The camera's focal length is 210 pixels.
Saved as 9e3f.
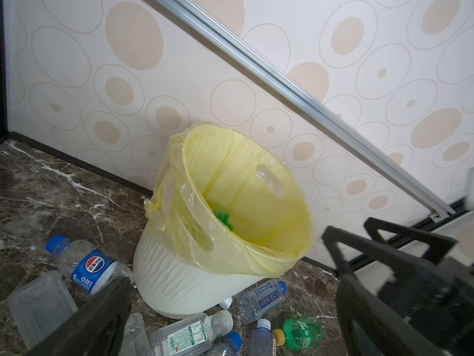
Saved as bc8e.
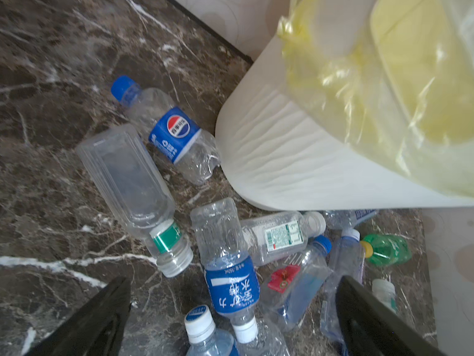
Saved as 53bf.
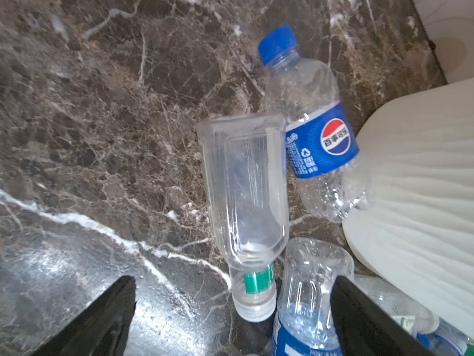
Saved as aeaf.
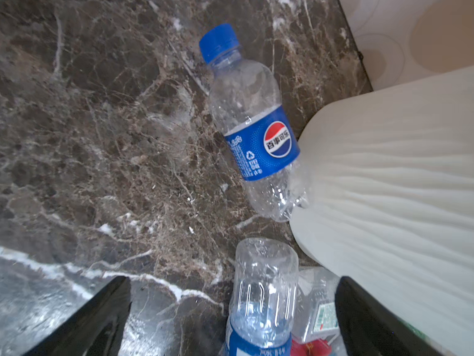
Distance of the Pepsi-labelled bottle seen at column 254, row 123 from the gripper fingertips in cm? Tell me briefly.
Roughly 11 centimetres.
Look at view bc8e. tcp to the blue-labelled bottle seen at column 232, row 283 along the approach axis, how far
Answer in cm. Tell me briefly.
10 centimetres.
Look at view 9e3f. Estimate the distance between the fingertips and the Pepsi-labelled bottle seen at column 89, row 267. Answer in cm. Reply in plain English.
About 37 centimetres from the Pepsi-labelled bottle seen at column 89, row 267.
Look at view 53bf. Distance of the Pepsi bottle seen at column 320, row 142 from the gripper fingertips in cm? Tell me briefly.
Around 12 centimetres, I'd say.
